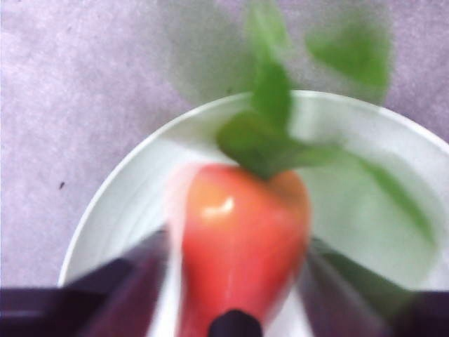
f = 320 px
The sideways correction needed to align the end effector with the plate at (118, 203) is 6.6 centimetres left.
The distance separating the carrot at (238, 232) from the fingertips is 3.0 centimetres.
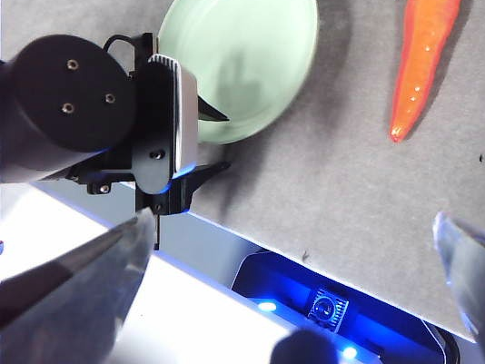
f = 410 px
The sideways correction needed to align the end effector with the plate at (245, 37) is 5.4 centimetres left.
